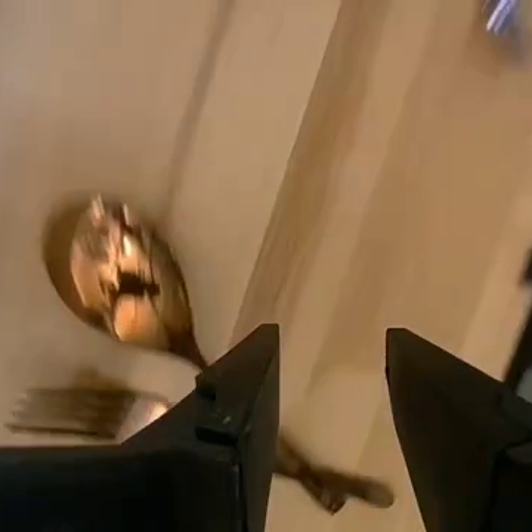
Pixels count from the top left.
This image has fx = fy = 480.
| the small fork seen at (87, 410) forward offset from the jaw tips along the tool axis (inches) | 2.6 |
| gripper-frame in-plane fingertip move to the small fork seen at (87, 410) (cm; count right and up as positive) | (-9.2, -6.3) |
